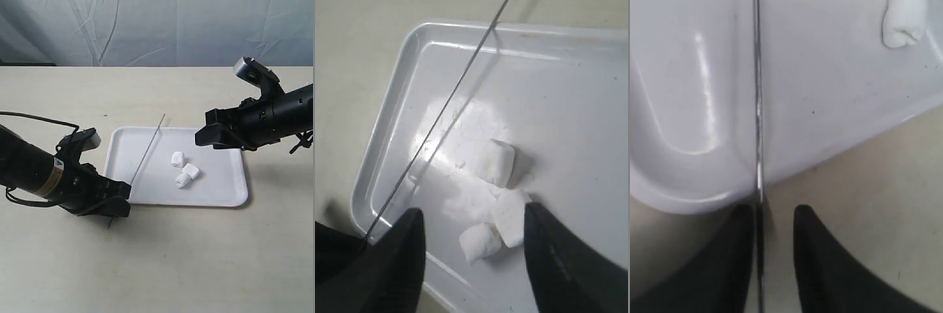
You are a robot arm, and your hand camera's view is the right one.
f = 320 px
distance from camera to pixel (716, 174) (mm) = 117
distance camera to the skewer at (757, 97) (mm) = 126
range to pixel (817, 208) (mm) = 149
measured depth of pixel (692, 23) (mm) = 108
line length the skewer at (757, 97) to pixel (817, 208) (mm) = 58
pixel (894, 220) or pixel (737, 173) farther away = pixel (894, 220)
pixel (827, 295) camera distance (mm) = 67
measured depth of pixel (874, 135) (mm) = 163
